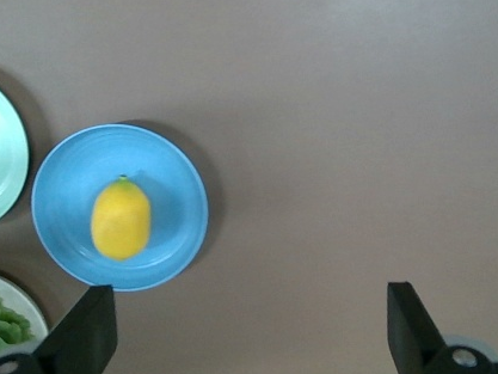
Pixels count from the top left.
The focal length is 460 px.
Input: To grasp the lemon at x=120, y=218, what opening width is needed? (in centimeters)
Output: 6.1 cm
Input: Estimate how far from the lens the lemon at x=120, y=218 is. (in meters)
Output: 0.482 m
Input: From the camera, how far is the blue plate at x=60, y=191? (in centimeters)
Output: 52.5 cm
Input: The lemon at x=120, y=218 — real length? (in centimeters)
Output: 8.9 cm
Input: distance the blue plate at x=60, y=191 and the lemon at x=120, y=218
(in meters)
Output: 0.096 m
